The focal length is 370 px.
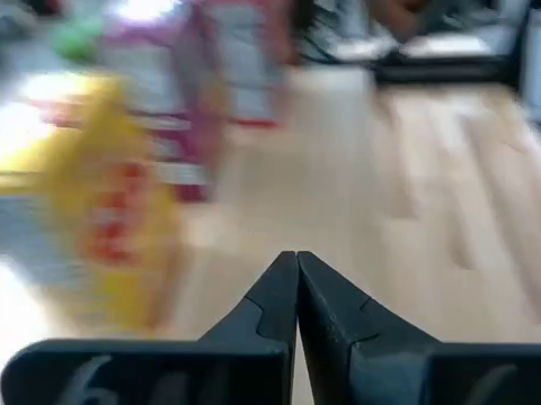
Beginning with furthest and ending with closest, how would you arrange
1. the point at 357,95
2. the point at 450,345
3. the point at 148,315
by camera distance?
the point at 357,95
the point at 148,315
the point at 450,345

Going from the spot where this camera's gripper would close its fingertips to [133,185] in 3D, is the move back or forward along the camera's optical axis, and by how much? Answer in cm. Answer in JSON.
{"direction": "forward", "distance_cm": 5.6}

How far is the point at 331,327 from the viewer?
0.068 meters

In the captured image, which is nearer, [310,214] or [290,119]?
[310,214]

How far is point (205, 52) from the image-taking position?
0.795 ft

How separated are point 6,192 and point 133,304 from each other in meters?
0.082

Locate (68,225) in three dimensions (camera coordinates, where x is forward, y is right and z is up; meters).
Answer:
(0.123, -0.069, -0.008)

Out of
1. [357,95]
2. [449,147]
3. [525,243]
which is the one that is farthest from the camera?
[449,147]

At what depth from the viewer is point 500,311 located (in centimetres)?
34.2

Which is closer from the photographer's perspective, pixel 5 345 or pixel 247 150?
pixel 247 150

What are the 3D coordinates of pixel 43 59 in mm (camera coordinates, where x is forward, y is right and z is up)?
(3130, -1976, 1251)

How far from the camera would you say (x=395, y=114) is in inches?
22.71

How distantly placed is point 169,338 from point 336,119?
0.223m

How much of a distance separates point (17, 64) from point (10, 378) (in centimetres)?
392.3

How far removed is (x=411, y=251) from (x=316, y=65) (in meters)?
0.389

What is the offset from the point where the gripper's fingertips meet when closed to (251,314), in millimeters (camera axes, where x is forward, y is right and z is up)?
(-43, -12, 0)

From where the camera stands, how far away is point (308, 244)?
231mm

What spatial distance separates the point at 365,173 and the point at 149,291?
17.1 cm

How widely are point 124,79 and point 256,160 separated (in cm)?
12.3

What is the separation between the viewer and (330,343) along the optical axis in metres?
0.070

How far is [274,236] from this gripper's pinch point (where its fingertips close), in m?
0.129

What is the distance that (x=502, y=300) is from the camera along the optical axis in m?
0.349

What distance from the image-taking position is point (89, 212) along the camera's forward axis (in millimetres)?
134

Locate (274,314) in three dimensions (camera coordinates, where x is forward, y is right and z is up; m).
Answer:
(0.066, 0.001, -0.020)

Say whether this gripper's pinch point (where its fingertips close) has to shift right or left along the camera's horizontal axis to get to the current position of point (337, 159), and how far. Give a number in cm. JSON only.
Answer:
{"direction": "right", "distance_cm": 4.3}

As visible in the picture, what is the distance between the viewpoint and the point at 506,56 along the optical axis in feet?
1.921

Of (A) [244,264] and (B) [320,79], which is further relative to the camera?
(B) [320,79]
